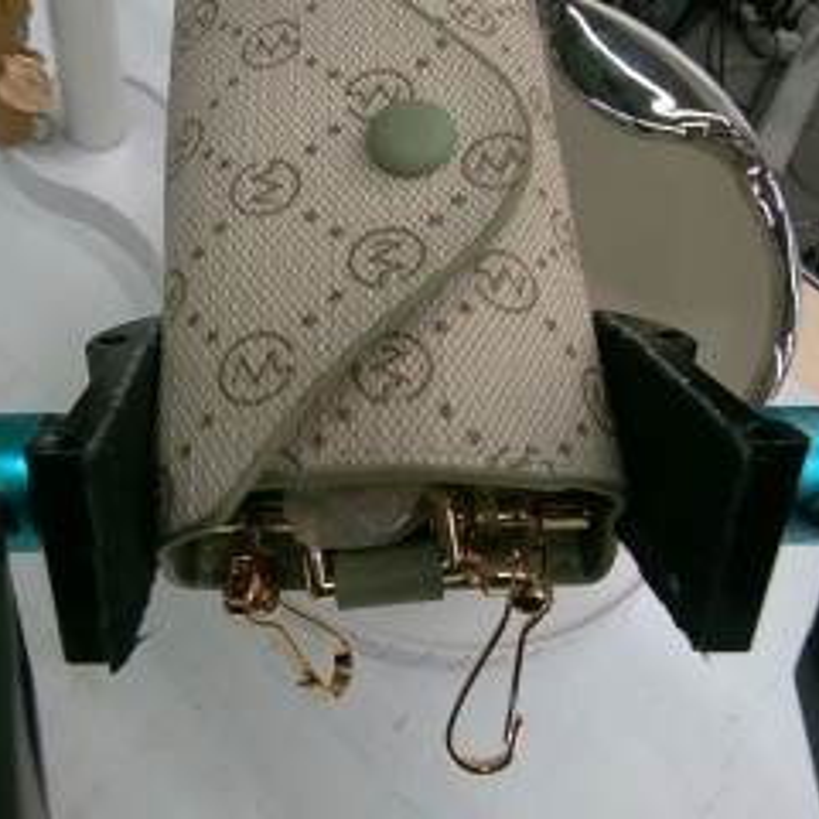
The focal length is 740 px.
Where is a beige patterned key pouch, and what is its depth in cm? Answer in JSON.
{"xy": [380, 366], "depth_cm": 8.8}
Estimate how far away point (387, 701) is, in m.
0.19
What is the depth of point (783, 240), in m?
0.14
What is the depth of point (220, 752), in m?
0.18
